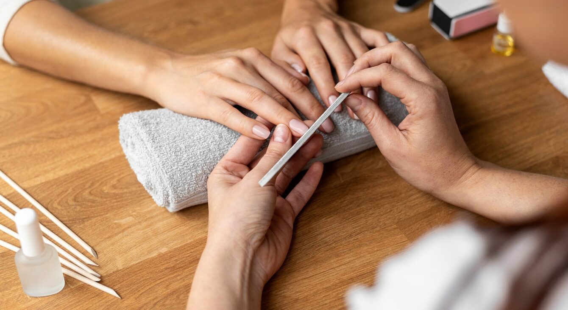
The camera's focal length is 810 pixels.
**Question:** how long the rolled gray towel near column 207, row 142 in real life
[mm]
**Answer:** Best guess, 261 mm.

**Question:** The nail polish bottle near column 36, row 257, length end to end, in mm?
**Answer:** My estimate is 74 mm.

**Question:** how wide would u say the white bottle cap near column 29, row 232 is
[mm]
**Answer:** Roughly 18 mm.

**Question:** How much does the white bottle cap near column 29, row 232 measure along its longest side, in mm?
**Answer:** About 39 mm.

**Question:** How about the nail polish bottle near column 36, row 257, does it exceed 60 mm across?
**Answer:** no

